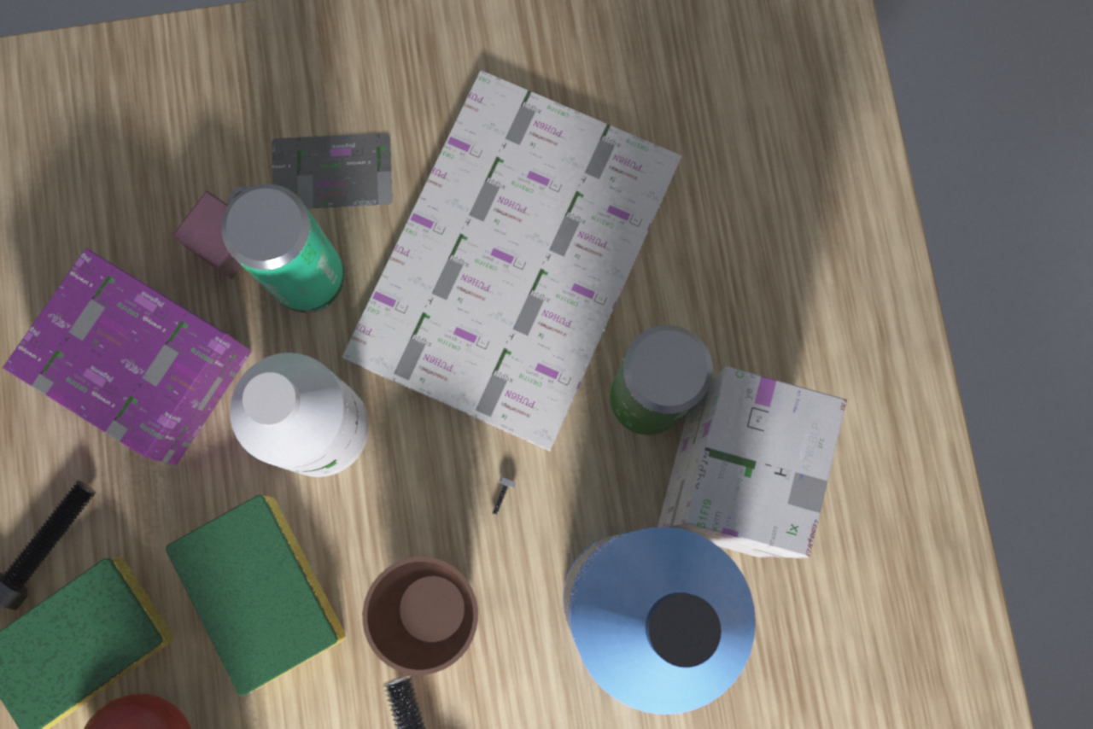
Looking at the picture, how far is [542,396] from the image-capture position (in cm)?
78.8

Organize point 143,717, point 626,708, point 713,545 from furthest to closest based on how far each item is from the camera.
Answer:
point 626,708 → point 143,717 → point 713,545

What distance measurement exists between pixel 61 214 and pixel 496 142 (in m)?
0.316

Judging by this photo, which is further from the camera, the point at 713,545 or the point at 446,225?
the point at 446,225

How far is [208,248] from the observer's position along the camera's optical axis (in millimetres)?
773

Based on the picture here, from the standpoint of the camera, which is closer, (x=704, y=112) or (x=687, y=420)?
(x=687, y=420)

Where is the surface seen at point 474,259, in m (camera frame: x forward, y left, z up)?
(0.803, 0.051, 0.074)

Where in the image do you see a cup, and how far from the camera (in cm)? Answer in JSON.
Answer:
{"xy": [420, 615], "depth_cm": 76.9}

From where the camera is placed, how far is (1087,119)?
65.81 inches

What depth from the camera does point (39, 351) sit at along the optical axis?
73.3 centimetres

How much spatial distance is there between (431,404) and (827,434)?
0.939ft

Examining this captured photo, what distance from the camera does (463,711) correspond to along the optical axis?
76.3cm

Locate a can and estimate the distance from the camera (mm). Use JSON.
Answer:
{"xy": [660, 379], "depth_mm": 665}

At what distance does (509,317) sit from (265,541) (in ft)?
0.732

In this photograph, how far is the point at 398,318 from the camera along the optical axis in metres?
0.796

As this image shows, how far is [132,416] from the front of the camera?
28.61 inches

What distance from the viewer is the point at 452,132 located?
0.819 m

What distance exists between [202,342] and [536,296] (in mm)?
227

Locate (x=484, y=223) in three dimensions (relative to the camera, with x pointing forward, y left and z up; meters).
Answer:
(0.808, 0.044, 0.100)
